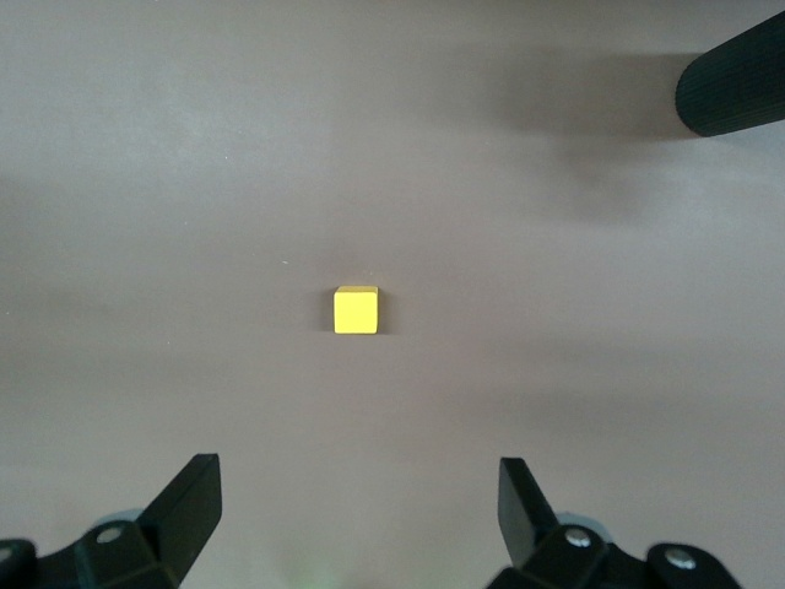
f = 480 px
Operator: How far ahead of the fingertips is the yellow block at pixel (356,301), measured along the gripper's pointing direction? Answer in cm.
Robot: The forward offset of the yellow block at pixel (356,301) from the gripper's fingertips along the gripper's axis is 39.4 cm.
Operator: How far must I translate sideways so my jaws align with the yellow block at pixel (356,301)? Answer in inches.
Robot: Measured left/right from the fingertips, the yellow block at pixel (356,301) sits 1.2 in to the left.
